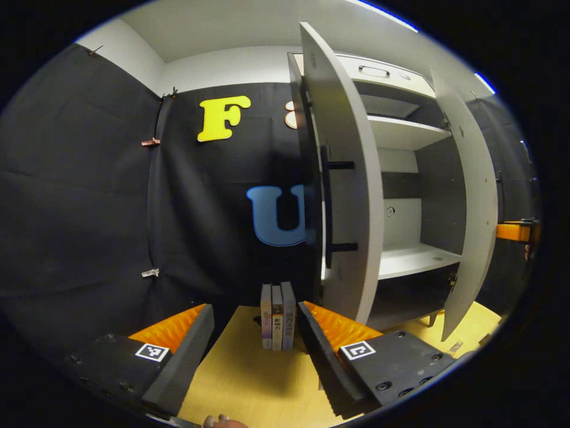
From the viewpoint of this photo, the spot at pixel 218,356 is forty-four centimetres away.
From the lens, the spot at pixel 184,101 is about eighty centimetres away.
In this image, the depth of the spot at pixel 374,271 is roughly seventeen centimetres.
Of the spot at pixel 390,317 and the spot at pixel 385,192, the one sitting further away is the spot at pixel 385,192.
